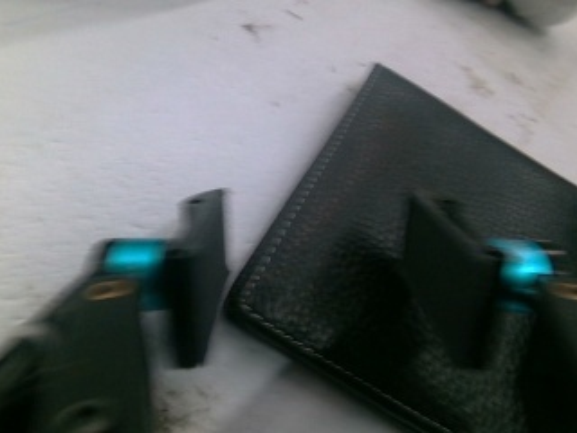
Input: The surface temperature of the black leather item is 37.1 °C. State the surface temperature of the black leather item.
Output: 37.1 °C
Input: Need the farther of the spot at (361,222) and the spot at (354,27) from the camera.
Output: The spot at (354,27).
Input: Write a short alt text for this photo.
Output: A robot gripper with two dark fingers hovers over a black leather wallet on a scuffed white surface.
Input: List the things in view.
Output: A black leather wallet, two dark gripper fingers with bright blue parts, a scuffed white surface, and a blurry pale object at the top right edge.
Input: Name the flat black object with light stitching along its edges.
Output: A leather wallet
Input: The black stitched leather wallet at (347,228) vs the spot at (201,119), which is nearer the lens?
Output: The black stitched leather wallet at (347,228).
